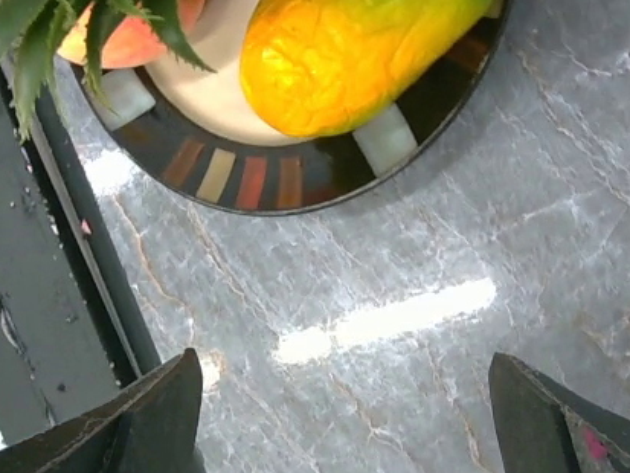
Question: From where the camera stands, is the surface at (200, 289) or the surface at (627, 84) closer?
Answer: surface at (627, 84)

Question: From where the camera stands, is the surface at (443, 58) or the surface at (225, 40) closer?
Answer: surface at (443, 58)

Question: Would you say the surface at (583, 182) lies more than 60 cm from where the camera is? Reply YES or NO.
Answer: NO.

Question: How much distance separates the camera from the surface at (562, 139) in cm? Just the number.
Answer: 25.7

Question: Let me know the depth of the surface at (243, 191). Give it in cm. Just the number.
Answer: 29.2

